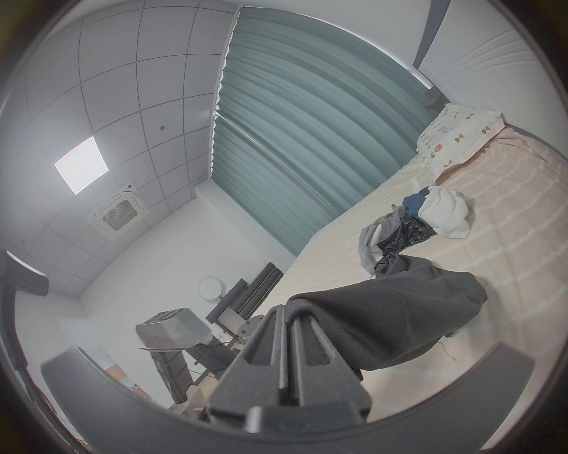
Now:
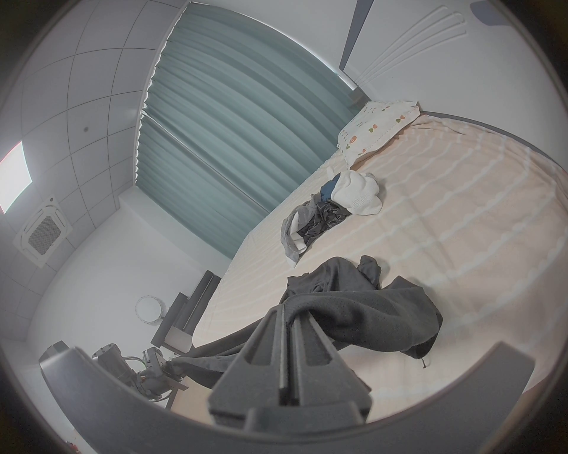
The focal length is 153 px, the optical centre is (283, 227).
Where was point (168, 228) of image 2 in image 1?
[238, 219]
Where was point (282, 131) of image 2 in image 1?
[357, 131]
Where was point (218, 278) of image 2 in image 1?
[280, 272]
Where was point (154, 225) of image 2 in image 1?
[226, 215]
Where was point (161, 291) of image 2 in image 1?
[224, 274]
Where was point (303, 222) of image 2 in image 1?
[385, 235]
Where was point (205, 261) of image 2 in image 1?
[269, 253]
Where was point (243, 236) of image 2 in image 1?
[309, 235]
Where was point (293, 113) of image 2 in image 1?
[368, 112]
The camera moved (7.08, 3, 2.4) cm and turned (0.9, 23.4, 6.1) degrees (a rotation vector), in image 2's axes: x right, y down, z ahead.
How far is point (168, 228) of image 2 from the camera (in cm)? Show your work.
Match in image 1: (238, 219)
Lens distortion: too large to triangulate
Depth by eye ≈ 259.3 cm
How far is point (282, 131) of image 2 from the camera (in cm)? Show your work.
Match in image 1: (357, 131)
Lens distortion: too large to triangulate
Depth by eye ≈ 144.1 cm
